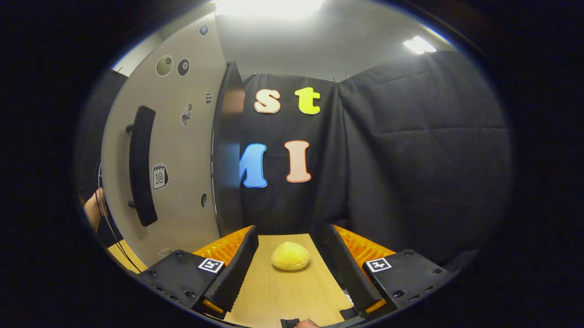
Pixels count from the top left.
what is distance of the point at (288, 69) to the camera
37.5 inches, roughly.

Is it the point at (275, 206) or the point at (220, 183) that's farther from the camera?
That's the point at (275, 206).

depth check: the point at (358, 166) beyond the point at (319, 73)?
no

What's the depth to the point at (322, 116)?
Close to 35.8 inches.

